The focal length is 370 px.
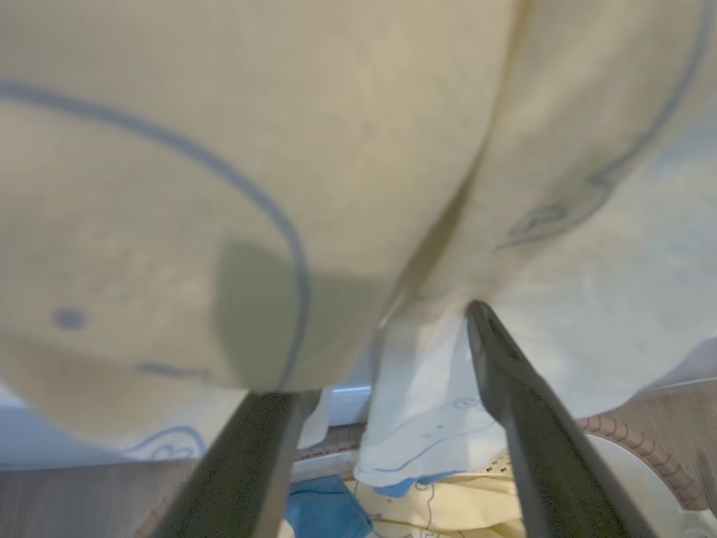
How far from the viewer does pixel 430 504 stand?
0.26 m

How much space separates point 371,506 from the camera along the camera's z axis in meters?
0.25

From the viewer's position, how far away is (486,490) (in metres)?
0.26

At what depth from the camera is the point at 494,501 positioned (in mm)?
252

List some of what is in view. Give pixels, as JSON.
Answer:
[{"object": "hanging pale yellow garment", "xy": [225, 150]}]
